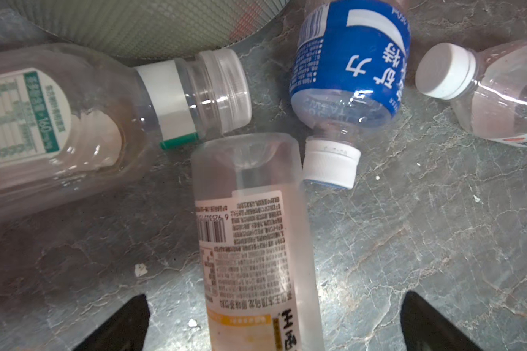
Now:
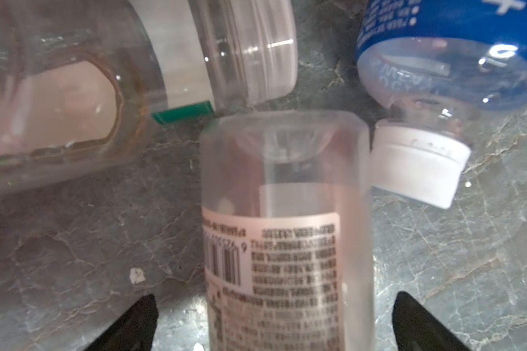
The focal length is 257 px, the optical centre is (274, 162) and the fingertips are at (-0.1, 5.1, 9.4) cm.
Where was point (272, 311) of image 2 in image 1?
[246, 252]
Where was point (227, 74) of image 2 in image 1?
[208, 114]
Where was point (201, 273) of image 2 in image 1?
[192, 260]
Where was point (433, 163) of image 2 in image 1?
[338, 159]
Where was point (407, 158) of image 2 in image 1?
[323, 158]
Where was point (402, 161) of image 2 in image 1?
[320, 161]
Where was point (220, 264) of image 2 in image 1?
[211, 233]
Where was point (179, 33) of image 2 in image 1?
[173, 92]
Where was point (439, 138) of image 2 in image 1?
[340, 145]
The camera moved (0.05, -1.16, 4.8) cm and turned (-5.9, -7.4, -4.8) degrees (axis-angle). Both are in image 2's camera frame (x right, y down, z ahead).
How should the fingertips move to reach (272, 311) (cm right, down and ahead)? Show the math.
Same point in image 1: (246, 252)
Lens distortion: small
Corrected for the turn = (246, 252) rotated by (5.9, 7.4, 4.8) degrees = (274, 222)
Shift in y = 222 - 311 = -89 px
Pixels from centre = 222 - 162 = 60 px
Depth = (focal length * move down - pixels from centre * move ahead) / shift = (257 * (-1.16) - 60 * 4.8) / (-89) = (-298.12 - 288) / (-89) = -586.12 / (-89) = 6.6 cm
Right of the camera: about -0.1 cm
Down from the camera: about 3.6 cm
Offset = (right, down, depth) - fingertips = (-0.1, 3.6, 6.6) - (-0.1, 5.1, 9.4) = (0.0, -1.5, -2.8) cm
Between the fingers? no
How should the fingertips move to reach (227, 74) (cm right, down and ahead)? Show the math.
Same point in image 1: (208, 114)
Lens distortion: small
Corrected for the turn = (208, 114) rotated by (5.9, 7.4, 4.8) degrees = (247, 83)
Shift in x = 247 - 227 = 20 px
Pixels from centre = 247 - 274 = -27 px
Depth = (focal length * move right - pixels from centre * move ahead) / shift = (257 * 0.05 - (-27) * 4.8) / 20 = (12.85 - (-129.6)) / 20 = 142.45 / 20 = 7.1 cm
Right of the camera = (x - centre x) * depth / focal length = (227 - 274) * 7.1 / 257 = -1.3 cm
Down from the camera = (y - centre y) * depth / focal length = (74 - 162) * 7.1 / 257 = -2.4 cm
Offset = (right, down, depth) - fingertips = (-1.3, -2.4, 7.1) - (-0.1, 5.1, 9.4) = (-1.2, -7.5, -2.3) cm
Between the fingers? no
